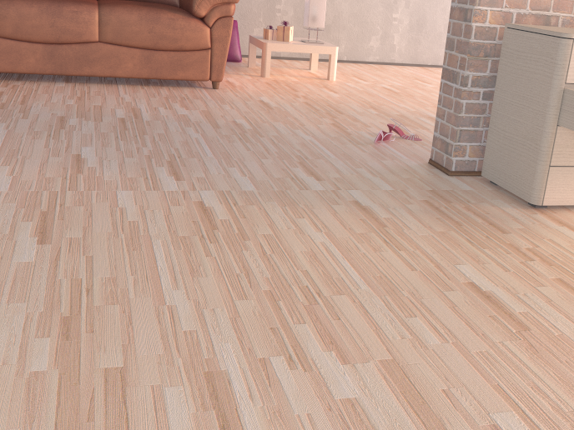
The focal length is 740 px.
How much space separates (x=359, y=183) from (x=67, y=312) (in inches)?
55.2

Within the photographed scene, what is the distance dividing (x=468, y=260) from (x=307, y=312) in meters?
0.61

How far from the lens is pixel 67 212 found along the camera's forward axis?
223 cm

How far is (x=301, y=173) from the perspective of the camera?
2.84m

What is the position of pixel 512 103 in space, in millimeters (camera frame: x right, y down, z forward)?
(835, -412, 2705)

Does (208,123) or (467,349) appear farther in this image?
(208,123)

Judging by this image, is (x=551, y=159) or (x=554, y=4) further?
(x=554, y=4)

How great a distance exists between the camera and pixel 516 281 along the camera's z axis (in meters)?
1.94

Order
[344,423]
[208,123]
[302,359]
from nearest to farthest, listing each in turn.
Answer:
[344,423] → [302,359] → [208,123]

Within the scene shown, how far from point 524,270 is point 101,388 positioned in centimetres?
122

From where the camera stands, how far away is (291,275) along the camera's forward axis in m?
1.88

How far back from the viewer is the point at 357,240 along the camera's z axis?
7.10ft

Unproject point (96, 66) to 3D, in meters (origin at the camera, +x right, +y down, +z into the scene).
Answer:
(-1.09, -0.86, 4.35)

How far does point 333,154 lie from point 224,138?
0.50m

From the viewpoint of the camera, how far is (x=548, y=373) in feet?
4.85

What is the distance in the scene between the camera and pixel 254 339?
1.54m

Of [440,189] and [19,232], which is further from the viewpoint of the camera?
[440,189]

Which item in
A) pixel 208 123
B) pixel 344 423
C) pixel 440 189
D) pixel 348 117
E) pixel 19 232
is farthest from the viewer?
pixel 348 117

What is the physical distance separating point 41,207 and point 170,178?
519mm

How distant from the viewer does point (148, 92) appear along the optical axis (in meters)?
4.31

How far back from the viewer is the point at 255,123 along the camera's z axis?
145 inches

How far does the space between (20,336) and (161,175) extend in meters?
1.24

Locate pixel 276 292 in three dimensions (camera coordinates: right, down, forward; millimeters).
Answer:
(-25, 187, 1775)
